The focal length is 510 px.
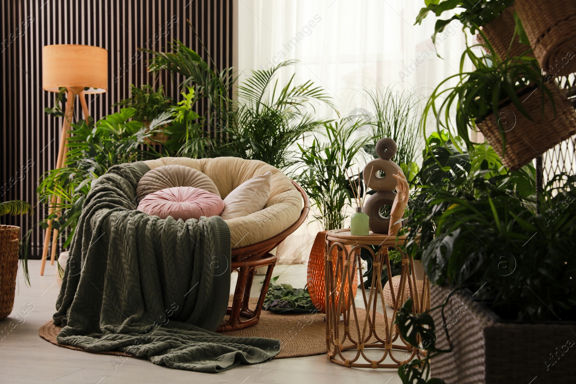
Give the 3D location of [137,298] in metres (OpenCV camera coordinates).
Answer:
(-0.64, 0.46, 2.17)

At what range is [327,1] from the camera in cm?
440

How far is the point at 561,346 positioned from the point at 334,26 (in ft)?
13.0

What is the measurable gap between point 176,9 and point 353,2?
163 centimetres

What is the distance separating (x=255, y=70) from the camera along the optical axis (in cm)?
457

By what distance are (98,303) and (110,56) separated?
125 inches

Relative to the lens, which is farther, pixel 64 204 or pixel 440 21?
pixel 64 204

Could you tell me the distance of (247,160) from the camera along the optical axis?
9.65 feet

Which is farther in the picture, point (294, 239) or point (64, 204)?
point (294, 239)

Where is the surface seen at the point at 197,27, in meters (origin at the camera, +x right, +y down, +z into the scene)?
(-0.84, -1.51, 4.67)

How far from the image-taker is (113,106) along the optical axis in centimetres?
442

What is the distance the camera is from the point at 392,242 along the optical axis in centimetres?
183

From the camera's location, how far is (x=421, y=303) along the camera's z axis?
1900mm

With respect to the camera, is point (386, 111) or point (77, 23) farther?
point (77, 23)

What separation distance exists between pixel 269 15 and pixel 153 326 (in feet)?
10.6

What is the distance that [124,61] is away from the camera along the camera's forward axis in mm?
4762

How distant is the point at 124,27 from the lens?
4754 millimetres

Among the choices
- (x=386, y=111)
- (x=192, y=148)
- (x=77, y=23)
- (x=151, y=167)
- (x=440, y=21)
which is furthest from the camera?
(x=77, y=23)

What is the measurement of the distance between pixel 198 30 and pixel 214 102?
1.16m

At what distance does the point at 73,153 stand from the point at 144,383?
241 cm

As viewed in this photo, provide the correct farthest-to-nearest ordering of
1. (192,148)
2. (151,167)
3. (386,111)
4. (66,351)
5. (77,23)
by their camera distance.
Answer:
(77,23) > (386,111) > (192,148) > (151,167) > (66,351)

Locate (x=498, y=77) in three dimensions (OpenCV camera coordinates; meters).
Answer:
(0.42, -0.23, 1.00)

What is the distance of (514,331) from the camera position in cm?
86
